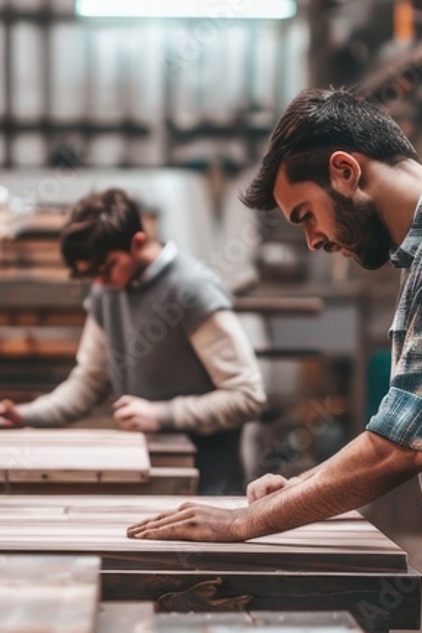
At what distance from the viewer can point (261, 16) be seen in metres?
12.9

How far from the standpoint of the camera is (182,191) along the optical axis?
10954 millimetres

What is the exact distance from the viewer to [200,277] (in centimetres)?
470

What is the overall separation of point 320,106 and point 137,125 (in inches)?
461

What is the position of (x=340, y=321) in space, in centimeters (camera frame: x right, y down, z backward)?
(73, 3, -863)

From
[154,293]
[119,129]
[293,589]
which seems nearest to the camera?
[293,589]

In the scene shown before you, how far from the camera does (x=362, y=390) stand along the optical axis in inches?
347

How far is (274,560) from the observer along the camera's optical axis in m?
2.21

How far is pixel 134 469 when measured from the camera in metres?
3.06

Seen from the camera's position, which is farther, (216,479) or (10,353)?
(10,353)

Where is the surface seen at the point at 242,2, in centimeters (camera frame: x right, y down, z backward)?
(27, -267, -1295)

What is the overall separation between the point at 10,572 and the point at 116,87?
1238cm

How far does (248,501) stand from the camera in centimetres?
262

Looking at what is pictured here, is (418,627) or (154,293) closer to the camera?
(418,627)

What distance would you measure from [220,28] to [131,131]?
4.08 ft

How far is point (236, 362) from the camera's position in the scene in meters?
4.64

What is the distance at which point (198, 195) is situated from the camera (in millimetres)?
11118

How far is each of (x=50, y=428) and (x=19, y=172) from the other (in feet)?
21.6

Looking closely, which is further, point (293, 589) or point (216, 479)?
point (216, 479)

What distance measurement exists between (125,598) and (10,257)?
6083 millimetres

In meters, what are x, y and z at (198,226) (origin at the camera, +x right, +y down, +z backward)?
(-0.09, -0.64, -10.89)

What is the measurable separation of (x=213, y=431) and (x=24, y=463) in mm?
1527

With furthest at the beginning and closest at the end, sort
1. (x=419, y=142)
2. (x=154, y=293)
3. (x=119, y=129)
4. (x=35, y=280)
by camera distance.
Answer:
1. (x=119, y=129)
2. (x=419, y=142)
3. (x=35, y=280)
4. (x=154, y=293)
